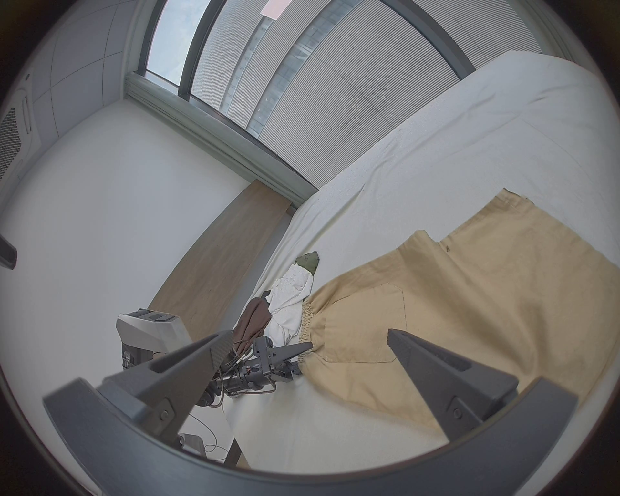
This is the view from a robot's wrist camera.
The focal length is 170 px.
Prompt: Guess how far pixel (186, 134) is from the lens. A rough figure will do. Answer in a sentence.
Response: It's 1.11 meters away.

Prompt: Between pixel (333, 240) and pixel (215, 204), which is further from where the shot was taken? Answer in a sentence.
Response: I think pixel (215, 204).

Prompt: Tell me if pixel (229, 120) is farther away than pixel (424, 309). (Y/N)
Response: Y

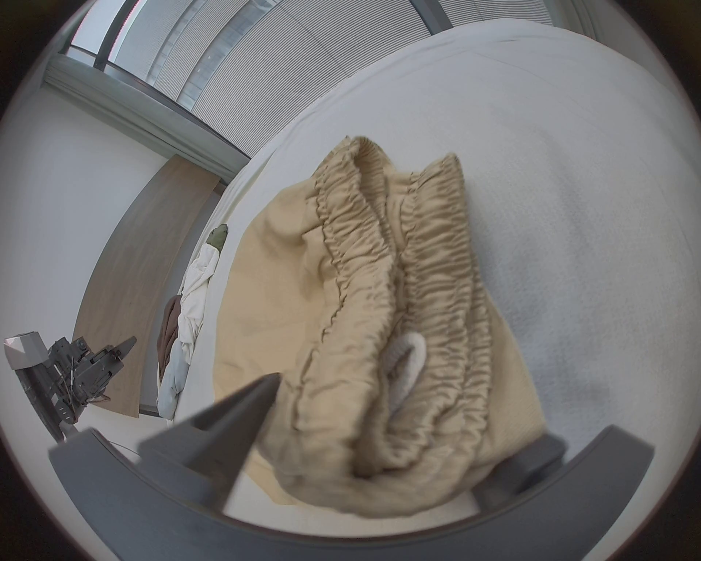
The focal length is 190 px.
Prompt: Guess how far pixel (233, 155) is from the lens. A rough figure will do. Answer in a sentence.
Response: It's 0.95 meters away.

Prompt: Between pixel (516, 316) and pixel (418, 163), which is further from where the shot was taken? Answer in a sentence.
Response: I think pixel (418, 163).

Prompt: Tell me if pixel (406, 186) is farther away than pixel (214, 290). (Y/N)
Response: N

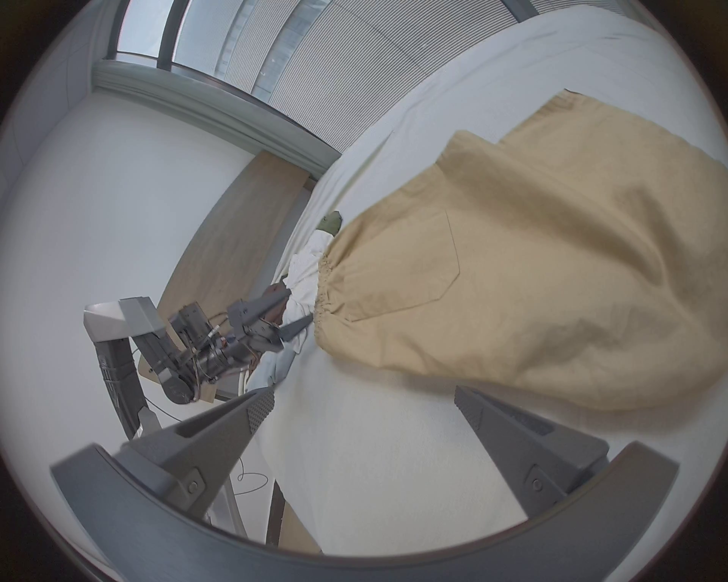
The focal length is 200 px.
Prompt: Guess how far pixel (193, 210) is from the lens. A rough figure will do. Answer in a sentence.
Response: It's 0.83 meters away.

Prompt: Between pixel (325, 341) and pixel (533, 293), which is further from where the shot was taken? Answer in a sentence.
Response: I think pixel (325, 341).

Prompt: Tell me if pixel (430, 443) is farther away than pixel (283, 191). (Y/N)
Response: N

